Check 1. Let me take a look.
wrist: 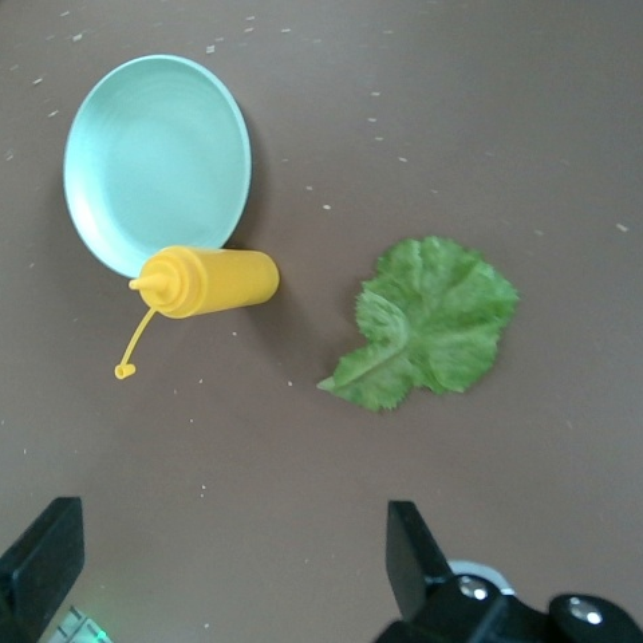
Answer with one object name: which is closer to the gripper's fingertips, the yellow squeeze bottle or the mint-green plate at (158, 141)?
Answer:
The yellow squeeze bottle.
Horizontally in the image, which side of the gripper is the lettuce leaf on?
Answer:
Right.
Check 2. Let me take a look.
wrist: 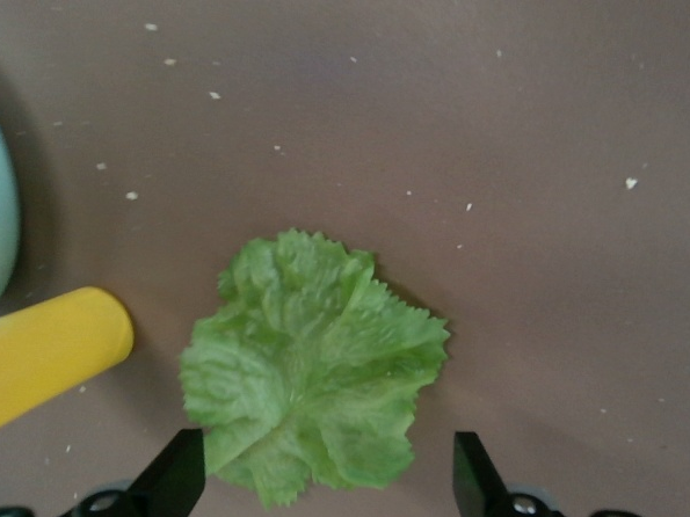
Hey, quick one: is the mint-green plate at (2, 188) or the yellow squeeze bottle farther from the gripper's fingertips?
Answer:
The mint-green plate.
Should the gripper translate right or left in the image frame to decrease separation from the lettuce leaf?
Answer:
Left.
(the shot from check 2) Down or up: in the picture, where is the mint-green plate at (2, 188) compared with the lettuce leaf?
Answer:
Up.
